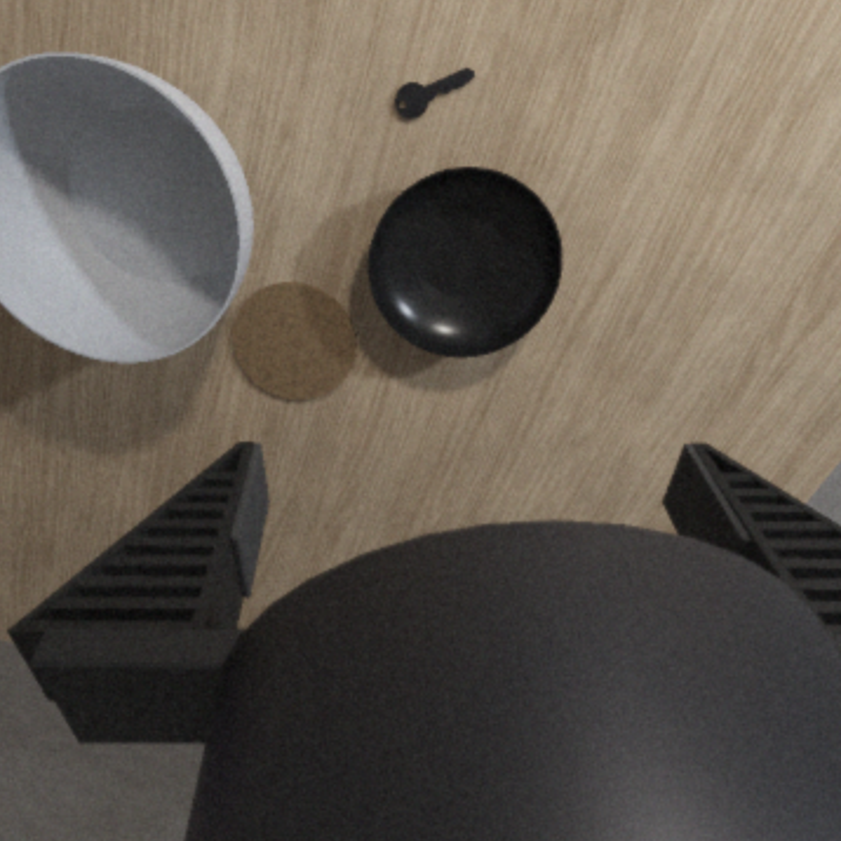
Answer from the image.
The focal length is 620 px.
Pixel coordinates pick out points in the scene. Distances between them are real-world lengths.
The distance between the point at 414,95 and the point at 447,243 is 88 mm.
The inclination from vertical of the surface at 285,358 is 90°.
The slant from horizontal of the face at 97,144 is 0°.
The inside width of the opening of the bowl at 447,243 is 113 mm.
